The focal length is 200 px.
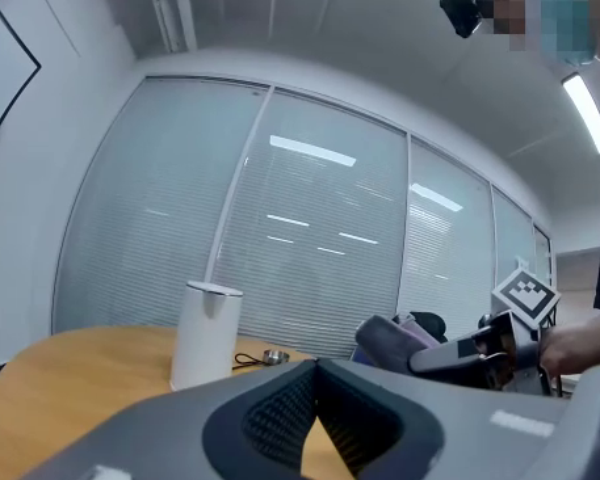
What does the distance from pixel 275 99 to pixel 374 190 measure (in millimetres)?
945

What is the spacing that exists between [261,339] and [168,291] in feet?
1.798

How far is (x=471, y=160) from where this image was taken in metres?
1.474

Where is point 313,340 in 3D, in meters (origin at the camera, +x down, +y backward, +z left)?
(0.537, -0.973, -0.064)

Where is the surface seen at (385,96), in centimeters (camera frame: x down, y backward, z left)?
(-126.1, -144.7, -69.3)

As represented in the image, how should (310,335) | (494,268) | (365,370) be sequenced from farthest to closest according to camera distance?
1. (494,268)
2. (310,335)
3. (365,370)

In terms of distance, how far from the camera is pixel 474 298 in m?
1.177

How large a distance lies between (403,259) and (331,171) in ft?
2.339

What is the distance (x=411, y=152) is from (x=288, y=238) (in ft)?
3.804

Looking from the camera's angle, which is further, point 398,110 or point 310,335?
point 398,110

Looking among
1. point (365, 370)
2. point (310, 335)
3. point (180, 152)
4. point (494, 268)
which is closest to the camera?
point (365, 370)

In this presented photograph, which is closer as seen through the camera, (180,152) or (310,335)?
(310,335)

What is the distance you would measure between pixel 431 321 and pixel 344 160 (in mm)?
1139

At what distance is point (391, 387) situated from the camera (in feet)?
0.205

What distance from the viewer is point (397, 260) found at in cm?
113.8

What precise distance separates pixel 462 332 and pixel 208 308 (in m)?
1.686

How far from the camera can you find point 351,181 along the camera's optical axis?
1.205 metres

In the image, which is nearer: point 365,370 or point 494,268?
point 365,370

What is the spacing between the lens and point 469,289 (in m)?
1.185

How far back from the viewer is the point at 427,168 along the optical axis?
1.340m

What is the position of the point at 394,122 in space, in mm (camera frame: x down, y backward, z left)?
(-950, -1370, -716)

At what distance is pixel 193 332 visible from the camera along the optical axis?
14.08 inches

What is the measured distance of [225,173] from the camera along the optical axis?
1108 mm
